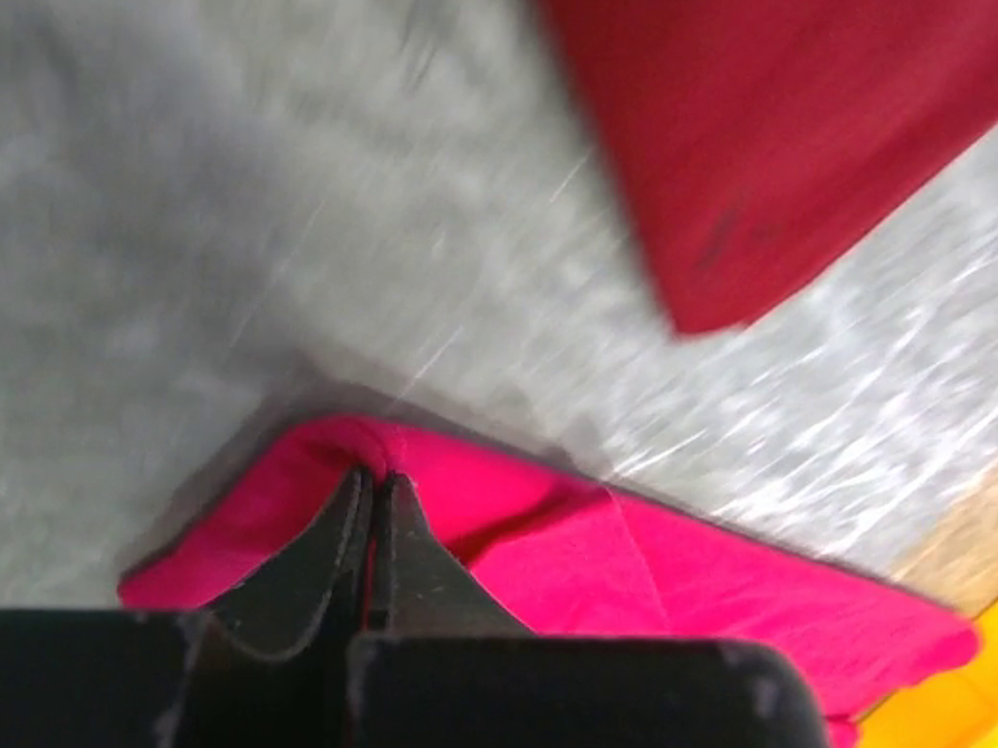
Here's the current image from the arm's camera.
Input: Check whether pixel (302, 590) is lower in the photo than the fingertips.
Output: yes
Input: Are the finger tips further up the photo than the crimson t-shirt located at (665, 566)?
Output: yes
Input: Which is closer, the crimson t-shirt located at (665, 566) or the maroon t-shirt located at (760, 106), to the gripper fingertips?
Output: maroon t-shirt
